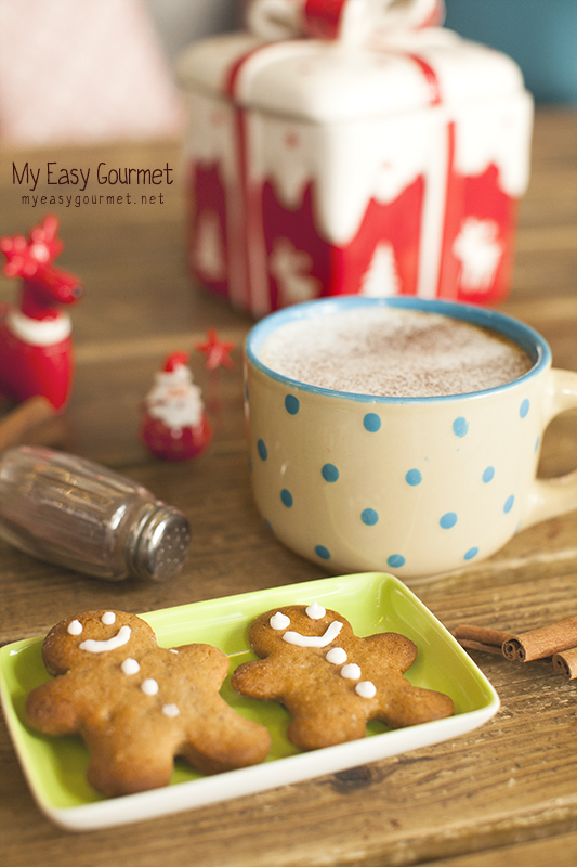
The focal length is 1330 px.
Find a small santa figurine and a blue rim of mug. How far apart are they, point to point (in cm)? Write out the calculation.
Small santa figurine: pixel (174, 413), depth ≈ 56.0 cm
Blue rim of mug: pixel (409, 303), depth ≈ 52.8 cm
Difference in the image plane ≈ 10.5 cm
Depth difference = 56.0 − 52.8 = 3.2 cm
Distance = √(difference in the image plane² + depth difference²) = √(10.5² + 3.2²) = 11.0 cm
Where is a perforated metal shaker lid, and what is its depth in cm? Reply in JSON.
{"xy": [158, 543], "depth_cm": 47.0}
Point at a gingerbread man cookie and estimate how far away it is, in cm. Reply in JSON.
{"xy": [139, 702], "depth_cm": 39.4}
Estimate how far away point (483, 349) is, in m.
0.50
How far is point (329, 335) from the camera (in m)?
0.51
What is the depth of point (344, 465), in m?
0.45
